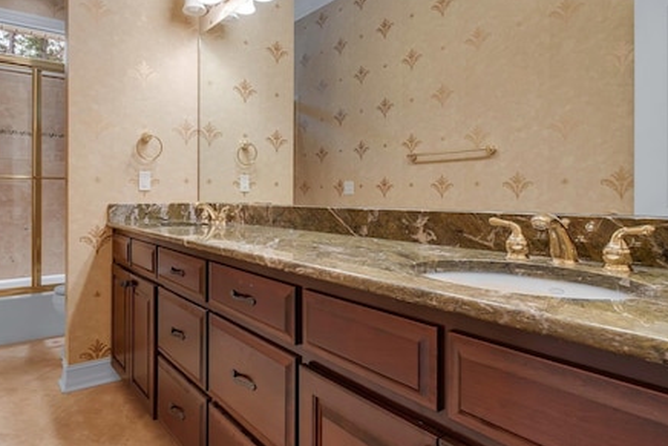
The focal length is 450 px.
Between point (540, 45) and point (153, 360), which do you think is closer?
point (540, 45)

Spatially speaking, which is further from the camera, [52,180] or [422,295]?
[52,180]

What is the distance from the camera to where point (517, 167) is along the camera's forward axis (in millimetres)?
1154

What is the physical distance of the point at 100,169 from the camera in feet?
6.95

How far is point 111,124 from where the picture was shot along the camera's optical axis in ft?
7.00

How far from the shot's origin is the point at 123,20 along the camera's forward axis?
7.03 ft

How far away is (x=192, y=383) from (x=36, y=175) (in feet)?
7.83

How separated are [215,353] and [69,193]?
128cm

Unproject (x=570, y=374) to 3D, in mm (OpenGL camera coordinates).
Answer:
(271, -174, -556)

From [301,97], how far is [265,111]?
37 cm

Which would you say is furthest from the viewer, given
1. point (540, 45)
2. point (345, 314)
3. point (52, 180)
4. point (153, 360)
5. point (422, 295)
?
point (52, 180)

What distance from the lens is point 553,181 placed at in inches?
42.9

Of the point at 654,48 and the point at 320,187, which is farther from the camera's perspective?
the point at 320,187

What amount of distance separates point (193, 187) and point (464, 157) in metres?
1.65

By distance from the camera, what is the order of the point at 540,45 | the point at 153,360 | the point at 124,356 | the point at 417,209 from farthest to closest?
the point at 124,356 > the point at 153,360 > the point at 417,209 > the point at 540,45

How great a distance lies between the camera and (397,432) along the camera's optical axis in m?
0.77

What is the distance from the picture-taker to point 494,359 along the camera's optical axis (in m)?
0.64

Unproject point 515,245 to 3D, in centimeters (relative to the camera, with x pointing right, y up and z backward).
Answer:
(42, -5, -109)

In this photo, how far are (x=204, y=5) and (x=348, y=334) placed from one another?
6.84 ft

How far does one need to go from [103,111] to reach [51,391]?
1.39 metres

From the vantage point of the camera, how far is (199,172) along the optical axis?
2.45 m

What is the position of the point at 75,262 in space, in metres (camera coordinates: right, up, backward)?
(-1.27, -0.19, -2.09)

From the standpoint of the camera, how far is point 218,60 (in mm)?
2357
